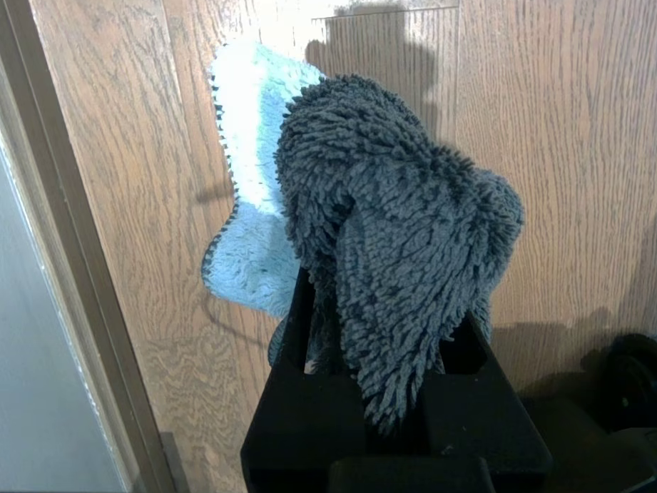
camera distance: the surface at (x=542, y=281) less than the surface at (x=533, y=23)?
nope
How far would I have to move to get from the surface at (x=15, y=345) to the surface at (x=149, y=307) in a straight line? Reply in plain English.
Taking depth into account, the surface at (x=15, y=345) and the surface at (x=149, y=307) are 0.159 metres apart.
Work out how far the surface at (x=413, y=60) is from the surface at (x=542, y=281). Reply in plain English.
The segment joining the surface at (x=413, y=60) and the surface at (x=542, y=281) has a length of 0.288 metres.
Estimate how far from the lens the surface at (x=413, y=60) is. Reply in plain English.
The surface at (x=413, y=60) has a depth from the camera of 0.447 metres.
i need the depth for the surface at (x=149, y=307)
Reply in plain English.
The surface at (x=149, y=307) appears at a camera distance of 0.574 metres.
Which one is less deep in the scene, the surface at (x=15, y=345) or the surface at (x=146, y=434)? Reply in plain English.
Of the surface at (x=15, y=345) and the surface at (x=146, y=434), the shallower in depth is the surface at (x=15, y=345).
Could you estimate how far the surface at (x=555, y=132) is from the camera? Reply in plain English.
Measured from the camera, the surface at (x=555, y=132) is 0.467 metres away.
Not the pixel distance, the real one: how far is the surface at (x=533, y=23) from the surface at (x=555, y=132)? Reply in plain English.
A string stretched from the surface at (x=533, y=23) to the surface at (x=555, y=132) would measure 0.107 metres.
